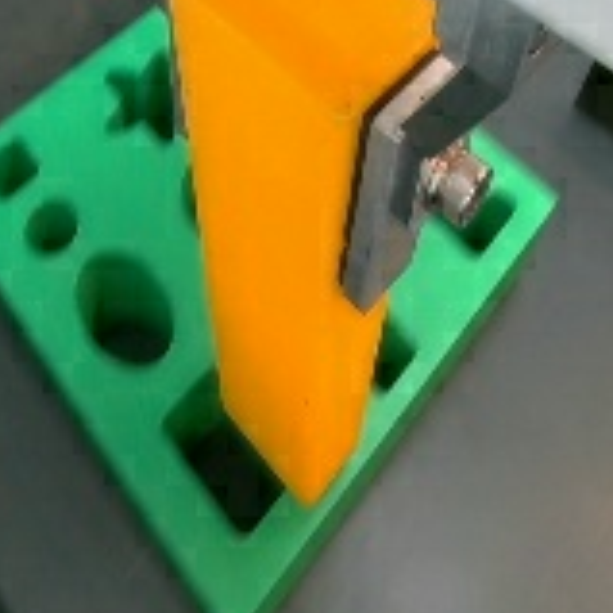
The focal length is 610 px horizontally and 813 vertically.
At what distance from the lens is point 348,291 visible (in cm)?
14.1

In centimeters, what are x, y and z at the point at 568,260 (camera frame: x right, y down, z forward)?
(15.5, -2.1, 37.5)

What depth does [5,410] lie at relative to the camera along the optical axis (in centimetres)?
30.1

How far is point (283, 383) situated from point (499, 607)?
0.532ft

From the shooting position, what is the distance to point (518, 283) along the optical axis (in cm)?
36.4

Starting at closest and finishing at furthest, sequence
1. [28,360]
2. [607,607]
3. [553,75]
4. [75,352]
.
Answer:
[75,352]
[607,607]
[28,360]
[553,75]

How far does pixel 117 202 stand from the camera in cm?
30.0

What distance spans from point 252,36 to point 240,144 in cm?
2.4

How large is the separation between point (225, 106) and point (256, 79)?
1.5 centimetres

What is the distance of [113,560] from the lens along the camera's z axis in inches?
10.87

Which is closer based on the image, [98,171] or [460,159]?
[460,159]

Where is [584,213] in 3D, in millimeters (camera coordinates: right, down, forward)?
(171, -43, 391)

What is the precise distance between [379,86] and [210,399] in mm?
190

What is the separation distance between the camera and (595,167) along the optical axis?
0.409m

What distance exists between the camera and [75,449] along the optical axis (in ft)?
0.972

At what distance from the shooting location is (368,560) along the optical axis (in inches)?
11.38

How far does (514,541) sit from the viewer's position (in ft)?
0.987

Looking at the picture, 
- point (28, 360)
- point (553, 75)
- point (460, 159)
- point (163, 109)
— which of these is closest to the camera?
point (460, 159)

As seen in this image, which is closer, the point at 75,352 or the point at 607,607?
the point at 75,352

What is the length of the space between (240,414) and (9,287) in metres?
0.127

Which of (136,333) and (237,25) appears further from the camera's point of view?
(136,333)

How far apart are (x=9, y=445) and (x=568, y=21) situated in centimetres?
29.6

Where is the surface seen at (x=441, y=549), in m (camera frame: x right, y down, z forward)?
(0.064, 0.087, 0.295)
